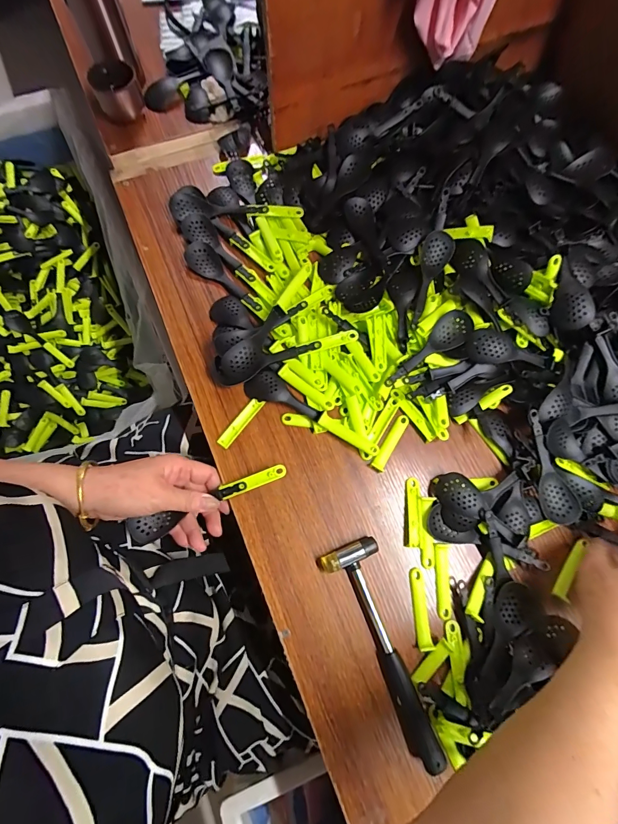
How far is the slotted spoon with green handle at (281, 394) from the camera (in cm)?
42.4
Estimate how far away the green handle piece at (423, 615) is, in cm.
38.3
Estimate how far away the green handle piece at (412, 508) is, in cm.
41.1
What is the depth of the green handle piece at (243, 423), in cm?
42.5
